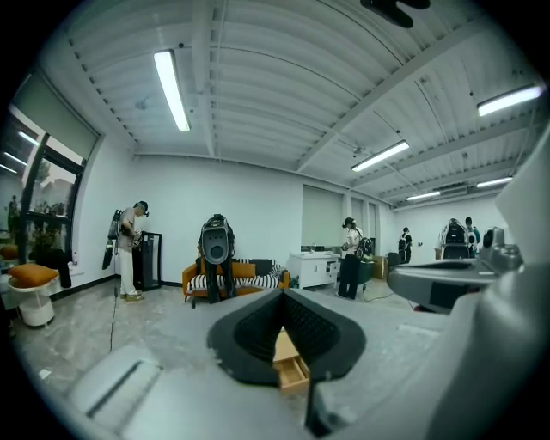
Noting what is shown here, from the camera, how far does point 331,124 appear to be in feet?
5.22

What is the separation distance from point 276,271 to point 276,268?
7.5 centimetres

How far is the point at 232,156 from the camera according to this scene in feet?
7.82

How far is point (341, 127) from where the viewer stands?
1.47 m

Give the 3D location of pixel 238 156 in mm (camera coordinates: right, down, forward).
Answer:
(-810, -1354, 2420)

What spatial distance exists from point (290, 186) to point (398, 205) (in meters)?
4.73

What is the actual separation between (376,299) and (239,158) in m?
3.83

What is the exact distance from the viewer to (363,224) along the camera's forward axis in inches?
150.91

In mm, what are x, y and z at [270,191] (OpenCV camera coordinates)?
(-171, -693, 2769)

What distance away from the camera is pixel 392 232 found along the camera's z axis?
4129 millimetres

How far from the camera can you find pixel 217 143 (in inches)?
84.62

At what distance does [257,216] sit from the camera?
2.63m

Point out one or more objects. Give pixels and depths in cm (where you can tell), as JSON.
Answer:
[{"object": "open drawer", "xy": [291, 372]}, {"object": "orange sofa", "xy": [237, 275], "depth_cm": 198.8}, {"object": "white cabinet", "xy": [314, 267], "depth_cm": 243.0}, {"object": "stand", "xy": [149, 261]}]

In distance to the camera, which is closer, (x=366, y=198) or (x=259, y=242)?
(x=259, y=242)

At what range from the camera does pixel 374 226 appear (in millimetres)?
4011

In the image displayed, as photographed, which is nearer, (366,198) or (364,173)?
(364,173)

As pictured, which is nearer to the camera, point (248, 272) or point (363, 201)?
point (248, 272)

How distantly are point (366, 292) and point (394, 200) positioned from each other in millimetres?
3965
